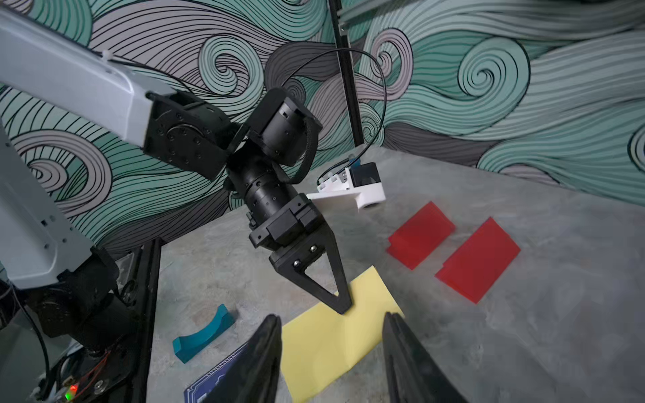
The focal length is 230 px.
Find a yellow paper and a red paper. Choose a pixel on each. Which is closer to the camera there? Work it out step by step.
Yellow paper: pixel (328, 340), depth: about 20.4 cm
Red paper: pixel (482, 258), depth: about 31.5 cm
Depths: 20.4 < 31.5
Closer: yellow paper
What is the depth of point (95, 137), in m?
0.522
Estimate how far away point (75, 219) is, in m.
0.547
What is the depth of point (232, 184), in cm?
27.0
